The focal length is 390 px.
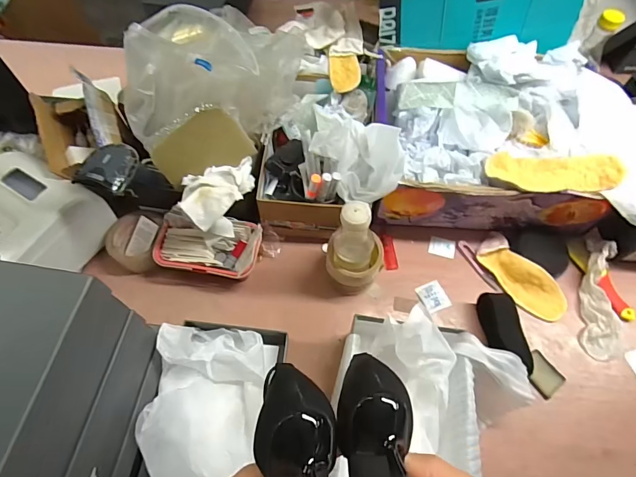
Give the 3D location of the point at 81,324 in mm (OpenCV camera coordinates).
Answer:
(-217, 79, 360)

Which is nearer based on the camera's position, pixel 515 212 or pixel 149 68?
pixel 149 68

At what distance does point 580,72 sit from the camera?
2.162 ft

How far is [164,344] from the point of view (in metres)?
0.507

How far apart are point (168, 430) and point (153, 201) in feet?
1.223

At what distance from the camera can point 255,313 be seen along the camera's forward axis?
0.658 metres

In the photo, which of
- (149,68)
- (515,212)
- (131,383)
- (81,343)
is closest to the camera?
(81,343)

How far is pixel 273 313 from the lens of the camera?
65.7cm

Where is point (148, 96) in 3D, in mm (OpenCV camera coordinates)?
(-252, -212, 583)

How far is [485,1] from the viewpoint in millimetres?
652

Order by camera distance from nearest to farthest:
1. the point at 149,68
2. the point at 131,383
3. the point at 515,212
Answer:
1. the point at 131,383
2. the point at 149,68
3. the point at 515,212

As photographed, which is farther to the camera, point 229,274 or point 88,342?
point 229,274

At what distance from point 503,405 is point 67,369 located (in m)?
0.533

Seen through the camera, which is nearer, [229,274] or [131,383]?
[131,383]

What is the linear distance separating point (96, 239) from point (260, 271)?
27.5cm

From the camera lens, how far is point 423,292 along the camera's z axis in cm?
65.9

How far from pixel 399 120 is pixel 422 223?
19.0cm

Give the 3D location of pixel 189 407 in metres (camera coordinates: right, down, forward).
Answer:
(-0.180, 0.237, 0.550)

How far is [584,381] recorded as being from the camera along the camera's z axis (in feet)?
1.966

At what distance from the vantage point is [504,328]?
57.8cm

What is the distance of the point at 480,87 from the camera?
65.3 cm

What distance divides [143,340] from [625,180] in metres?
0.709

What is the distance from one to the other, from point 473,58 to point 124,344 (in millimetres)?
701
